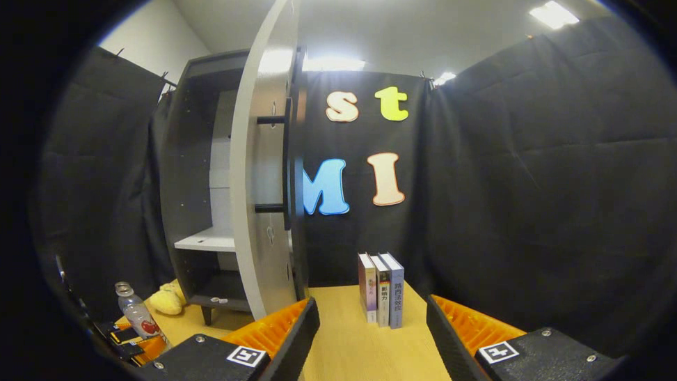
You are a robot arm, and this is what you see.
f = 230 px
Question: Which one is farther, camera-wise: the surface at column 227, row 143 or the surface at column 193, row 211? Tell me briefly.
Answer: The surface at column 227, row 143 sits farther back.

Question: Give me the depth of the surface at column 387, row 317. Tell me briefly.
Answer: Its depth is about 60.2 cm.

Question: I'd like the distance from the camera to the surface at column 459, row 354. Tell me briefly.
Answer: I'd say 6.1 cm.

Question: Is the surface at column 329, row 289 nearer the camera than the surface at column 218, row 145, or is it the reverse? Tell me briefly.
Answer: Should be the surface at column 218, row 145.

Question: Estimate the distance between the camera and the surface at column 242, row 88. Tell me briefly.
Answer: Around 16.6 cm.

Question: Give the 3D distance separating the surface at column 242, row 88 and the surface at column 193, row 211. Tell me briefly.
Answer: Somewhere around 58.5 cm.

Question: In three-dimensional space, how far apart are the surface at column 387, row 317 and the surface at column 329, row 289? Tell me briefly.
Answer: I'd say 36.3 cm.

